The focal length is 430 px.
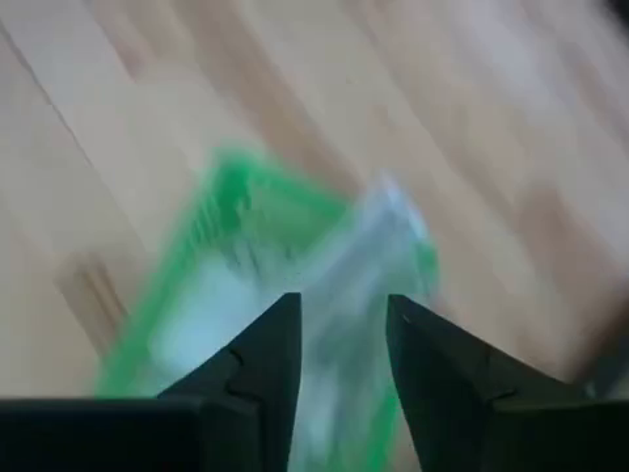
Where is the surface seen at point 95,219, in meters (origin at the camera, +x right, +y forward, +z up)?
(-0.112, 0.215, 0.008)

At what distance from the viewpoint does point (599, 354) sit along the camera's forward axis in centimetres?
27.7

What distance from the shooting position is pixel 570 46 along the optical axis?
0.349 m

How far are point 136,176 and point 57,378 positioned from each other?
0.105 metres

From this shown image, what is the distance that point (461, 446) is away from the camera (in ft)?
0.222

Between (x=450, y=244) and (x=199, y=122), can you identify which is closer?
(x=199, y=122)

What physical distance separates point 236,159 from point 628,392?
281 mm

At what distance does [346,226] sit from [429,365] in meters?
0.177

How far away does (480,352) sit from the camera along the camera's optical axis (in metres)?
0.074

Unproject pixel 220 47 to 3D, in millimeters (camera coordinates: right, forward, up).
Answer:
(-58, 261, 116)

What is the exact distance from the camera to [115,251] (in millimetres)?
214

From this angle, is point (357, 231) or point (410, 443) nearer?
point (410, 443)

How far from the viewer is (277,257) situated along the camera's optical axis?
236mm

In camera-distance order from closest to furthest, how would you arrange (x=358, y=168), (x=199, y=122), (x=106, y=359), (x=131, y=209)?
(x=106, y=359), (x=131, y=209), (x=199, y=122), (x=358, y=168)

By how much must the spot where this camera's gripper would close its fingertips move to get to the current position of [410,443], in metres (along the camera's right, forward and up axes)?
(0.040, 0.110, -0.088)

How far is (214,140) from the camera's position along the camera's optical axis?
24.4 centimetres

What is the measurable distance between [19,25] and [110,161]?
0.094m

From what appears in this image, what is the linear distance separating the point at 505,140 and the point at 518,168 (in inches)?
0.86

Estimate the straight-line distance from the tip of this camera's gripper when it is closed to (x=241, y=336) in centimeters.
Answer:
3.7

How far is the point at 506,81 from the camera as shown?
0.319m

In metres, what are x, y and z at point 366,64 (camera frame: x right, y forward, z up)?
(0.035, 0.288, 0.115)

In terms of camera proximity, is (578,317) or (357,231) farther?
(578,317)

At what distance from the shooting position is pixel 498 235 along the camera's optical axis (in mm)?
280

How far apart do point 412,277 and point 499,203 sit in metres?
0.087

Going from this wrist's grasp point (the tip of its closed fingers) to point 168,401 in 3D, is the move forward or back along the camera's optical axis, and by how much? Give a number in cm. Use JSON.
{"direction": "back", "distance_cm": 7.4}

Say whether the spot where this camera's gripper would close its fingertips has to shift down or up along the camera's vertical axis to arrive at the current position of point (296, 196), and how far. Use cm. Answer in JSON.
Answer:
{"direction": "up", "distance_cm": 4.2}

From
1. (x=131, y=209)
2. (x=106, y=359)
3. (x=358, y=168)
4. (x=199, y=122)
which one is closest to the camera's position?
(x=106, y=359)
